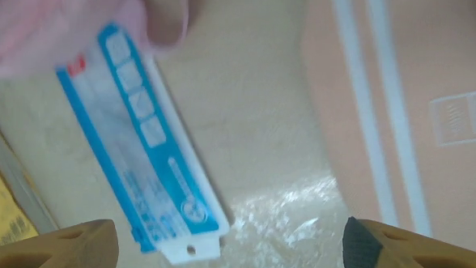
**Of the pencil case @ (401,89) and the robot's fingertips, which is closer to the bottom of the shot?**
The robot's fingertips

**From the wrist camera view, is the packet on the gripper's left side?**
Yes

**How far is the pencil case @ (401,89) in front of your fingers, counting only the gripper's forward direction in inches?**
3 inches

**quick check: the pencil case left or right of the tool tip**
Right

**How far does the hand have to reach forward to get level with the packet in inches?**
5 inches

